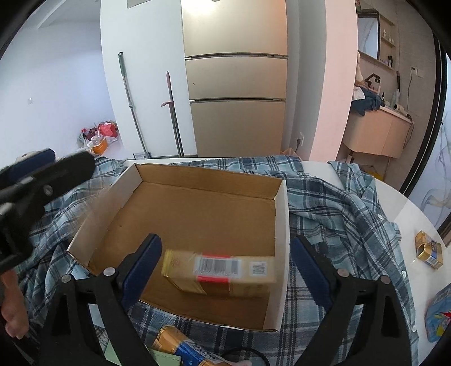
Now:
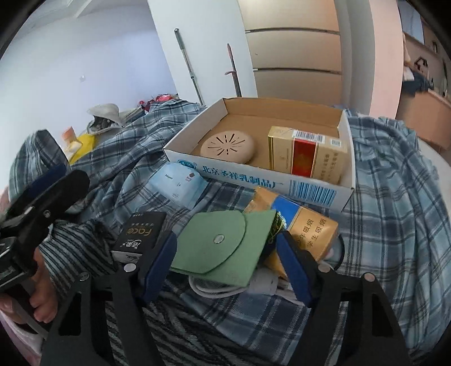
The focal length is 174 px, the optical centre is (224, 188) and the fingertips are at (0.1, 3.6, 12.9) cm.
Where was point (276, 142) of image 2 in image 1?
[176, 280]
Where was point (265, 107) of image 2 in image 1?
[184, 178]
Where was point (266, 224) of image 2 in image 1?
out of view
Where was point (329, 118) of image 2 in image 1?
[264, 189]
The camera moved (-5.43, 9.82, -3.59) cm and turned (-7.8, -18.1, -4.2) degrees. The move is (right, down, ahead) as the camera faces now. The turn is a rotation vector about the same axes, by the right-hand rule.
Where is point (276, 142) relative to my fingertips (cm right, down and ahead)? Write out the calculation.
Match in image 1: (176, 280)
Lens distortion: too large to triangulate
Estimated depth ≈ 17.6 cm
Right of the camera ≈ 5.5 cm
Down from the camera ≈ -4.9 cm
From the fingertips = (right, down, depth) - fingertips = (5.5, -4.9, 17.6) - (0.1, 3.6, 12.9) = (5.4, -8.5, 4.7) cm
Between the fingers? no
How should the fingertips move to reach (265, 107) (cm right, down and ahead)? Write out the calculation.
Match in image 1: (184, 178)
Lens distortion: too large to triangulate
Estimated depth ≈ 29.5 cm
Right of the camera ≈ 7.6 cm
Down from the camera ≈ -15.1 cm
From the fingertips = (right, down, depth) - fingertips = (7.6, -15.1, 29.5) - (0.1, 3.6, 12.9) = (7.5, -18.7, 16.6) cm
Between the fingers? no
